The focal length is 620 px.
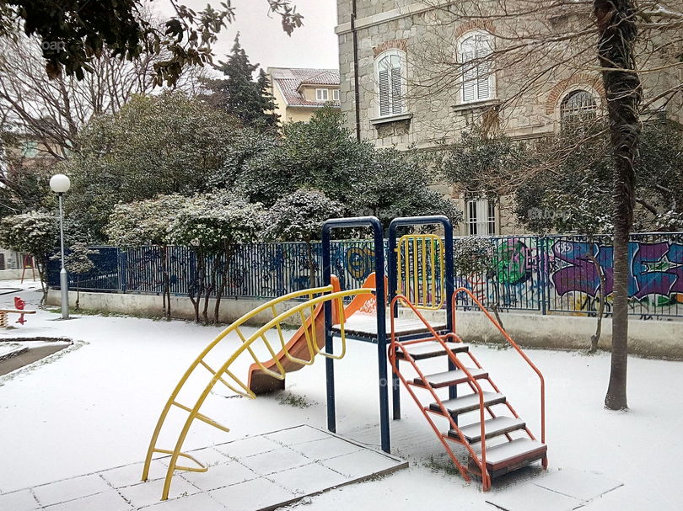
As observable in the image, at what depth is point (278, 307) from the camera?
14.3 meters

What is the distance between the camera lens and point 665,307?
9250 millimetres

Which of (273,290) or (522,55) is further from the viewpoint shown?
(273,290)

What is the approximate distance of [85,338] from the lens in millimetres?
13656

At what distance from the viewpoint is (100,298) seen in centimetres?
1925

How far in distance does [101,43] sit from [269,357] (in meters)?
6.17

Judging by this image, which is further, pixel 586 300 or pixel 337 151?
pixel 337 151

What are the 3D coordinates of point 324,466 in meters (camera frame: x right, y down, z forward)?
(-0.15, 1.80, 5.25)

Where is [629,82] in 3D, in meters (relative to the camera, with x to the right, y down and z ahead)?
(3.03, -1.83, 6.44)

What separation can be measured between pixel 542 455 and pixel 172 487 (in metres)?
2.98

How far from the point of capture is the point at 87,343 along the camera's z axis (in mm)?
13052

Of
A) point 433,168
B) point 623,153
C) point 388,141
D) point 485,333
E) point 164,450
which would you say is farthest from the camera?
point 388,141

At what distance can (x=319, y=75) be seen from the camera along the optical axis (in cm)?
5153

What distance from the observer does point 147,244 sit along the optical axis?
56.3 ft

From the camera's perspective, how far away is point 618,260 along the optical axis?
664 cm

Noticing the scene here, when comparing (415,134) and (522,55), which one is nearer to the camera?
(522,55)

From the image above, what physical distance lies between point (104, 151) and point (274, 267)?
11.4 m

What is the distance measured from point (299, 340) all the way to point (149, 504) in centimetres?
284

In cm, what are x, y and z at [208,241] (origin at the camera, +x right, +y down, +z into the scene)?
(-290, -31, 1366)

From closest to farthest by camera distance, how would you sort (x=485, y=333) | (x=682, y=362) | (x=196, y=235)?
(x=682, y=362), (x=485, y=333), (x=196, y=235)

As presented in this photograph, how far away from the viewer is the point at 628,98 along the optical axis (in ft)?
21.4

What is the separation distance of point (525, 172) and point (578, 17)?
219cm

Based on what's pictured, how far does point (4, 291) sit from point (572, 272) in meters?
25.3
